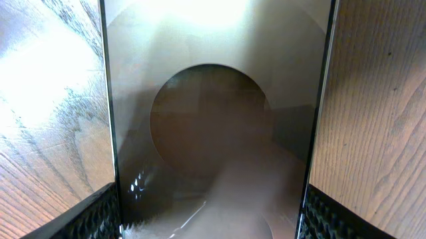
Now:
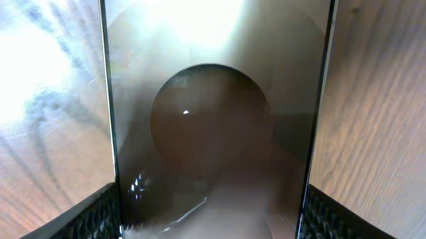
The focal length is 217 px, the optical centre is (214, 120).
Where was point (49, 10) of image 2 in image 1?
[80, 10]
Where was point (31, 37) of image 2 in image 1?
[62, 42]
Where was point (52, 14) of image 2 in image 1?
[82, 15]
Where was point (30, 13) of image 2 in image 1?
[61, 16]
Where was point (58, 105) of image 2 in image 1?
[91, 114]
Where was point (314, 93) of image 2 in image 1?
on the gripper
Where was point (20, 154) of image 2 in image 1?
[55, 164]
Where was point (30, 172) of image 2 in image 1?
[65, 182]
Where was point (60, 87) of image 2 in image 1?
[92, 95]
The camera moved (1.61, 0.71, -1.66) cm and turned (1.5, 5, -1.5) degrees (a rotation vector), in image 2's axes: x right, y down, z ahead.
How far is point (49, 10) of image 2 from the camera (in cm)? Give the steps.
Same point in image 1: (80, 10)
Lens distortion: small
Without the rotation = (80, 10) rotated by (-1.5, -5, 1.5) degrees = (57, 7)
Parallax in x = 57 - 49 = 8 px, too small to triangulate
Depth by eye: about 11.4 cm
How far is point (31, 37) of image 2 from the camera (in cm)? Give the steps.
Same point in image 1: (62, 42)
Lens distortion: small
Without the rotation = (62, 42) rotated by (-1.5, -5, 1.5) degrees = (36, 39)
Parallax in x = 36 - 31 = 5 px, too small to triangulate
Depth by eye: about 12.0 cm
